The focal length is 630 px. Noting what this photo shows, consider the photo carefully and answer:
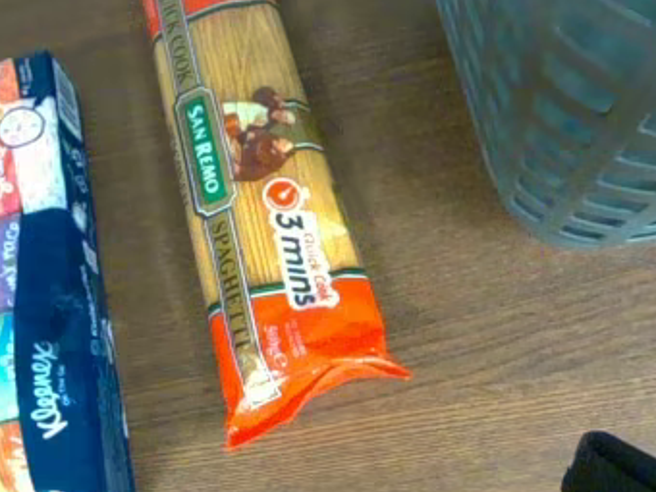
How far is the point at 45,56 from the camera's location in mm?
350

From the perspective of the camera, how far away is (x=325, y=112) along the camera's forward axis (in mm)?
382

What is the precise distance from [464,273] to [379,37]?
0.520ft

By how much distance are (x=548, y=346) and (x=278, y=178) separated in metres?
0.160

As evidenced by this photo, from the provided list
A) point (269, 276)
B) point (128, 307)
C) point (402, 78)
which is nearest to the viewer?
point (269, 276)

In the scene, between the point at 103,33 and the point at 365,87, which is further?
the point at 103,33

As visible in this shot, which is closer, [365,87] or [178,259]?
[178,259]

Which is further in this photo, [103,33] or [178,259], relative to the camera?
[103,33]

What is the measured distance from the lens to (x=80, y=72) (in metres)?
0.410

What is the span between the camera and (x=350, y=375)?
30.1 centimetres

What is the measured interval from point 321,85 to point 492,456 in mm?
230

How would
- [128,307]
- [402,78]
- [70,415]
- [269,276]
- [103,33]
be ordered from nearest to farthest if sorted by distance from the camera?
1. [70,415]
2. [269,276]
3. [128,307]
4. [402,78]
5. [103,33]

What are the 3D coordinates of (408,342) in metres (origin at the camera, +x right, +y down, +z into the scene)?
(0.041, 0.050, 0.332)

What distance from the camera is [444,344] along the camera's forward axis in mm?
330

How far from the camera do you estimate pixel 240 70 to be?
357mm

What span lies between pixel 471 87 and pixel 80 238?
216 millimetres

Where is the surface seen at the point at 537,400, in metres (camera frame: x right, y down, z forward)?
(0.101, 0.075, 0.318)

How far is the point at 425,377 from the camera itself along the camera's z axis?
32.6 cm

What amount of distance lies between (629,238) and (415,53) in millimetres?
166

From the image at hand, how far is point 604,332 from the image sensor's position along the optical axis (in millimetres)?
326

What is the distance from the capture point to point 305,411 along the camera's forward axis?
32.5 centimetres

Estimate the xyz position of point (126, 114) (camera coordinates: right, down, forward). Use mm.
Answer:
(-131, -85, 395)

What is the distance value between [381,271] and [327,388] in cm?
7.6
